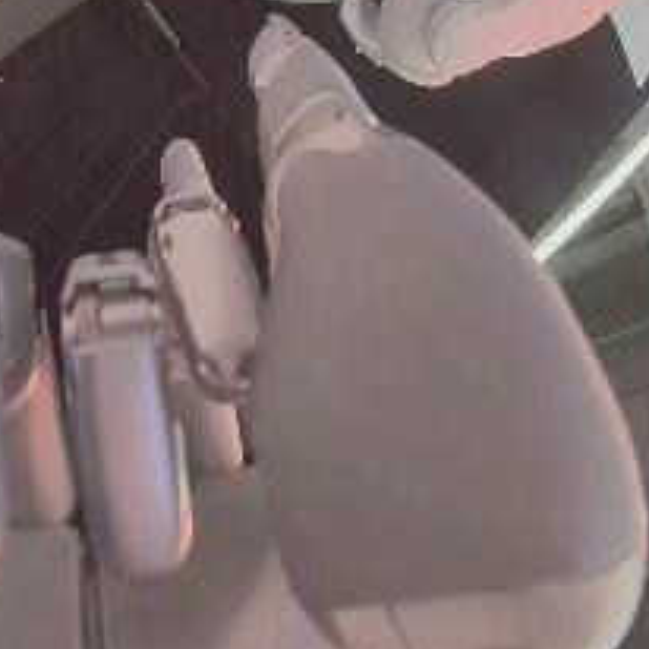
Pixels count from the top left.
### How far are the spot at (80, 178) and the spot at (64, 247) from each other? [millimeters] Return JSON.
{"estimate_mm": 117}

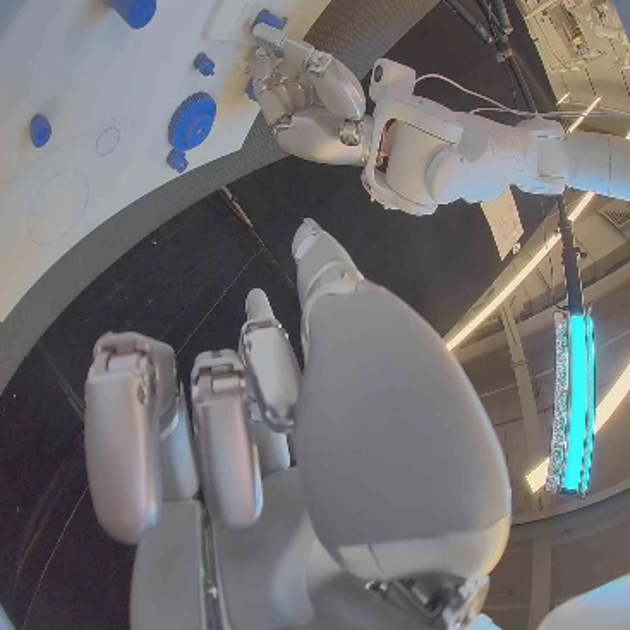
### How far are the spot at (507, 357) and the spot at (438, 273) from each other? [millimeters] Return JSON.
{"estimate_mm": 2146}

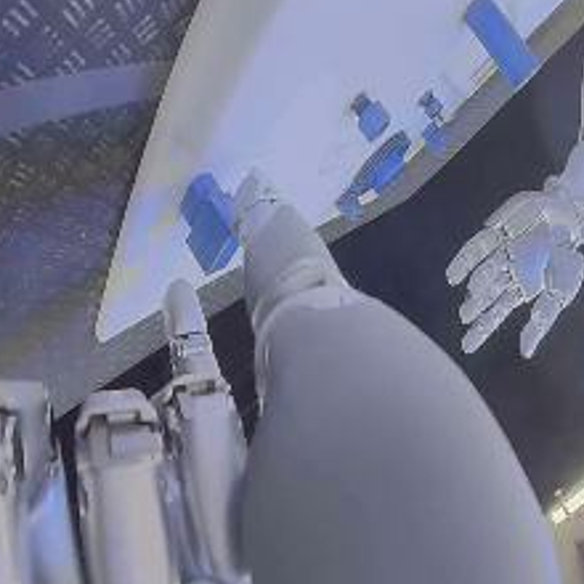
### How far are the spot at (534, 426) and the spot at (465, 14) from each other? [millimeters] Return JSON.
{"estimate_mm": 1237}

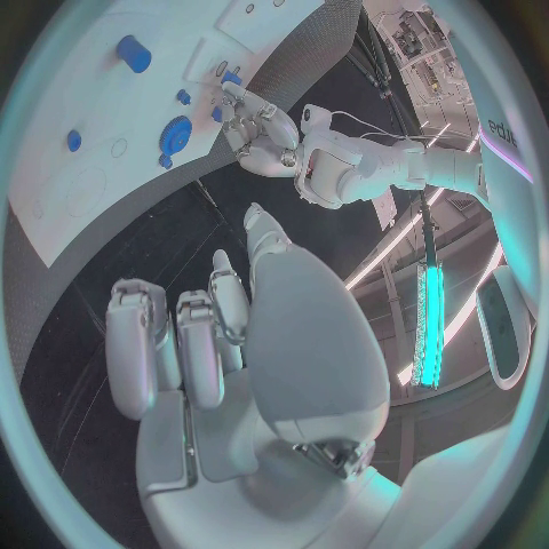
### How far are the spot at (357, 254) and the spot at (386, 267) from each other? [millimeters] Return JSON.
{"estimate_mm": 1859}

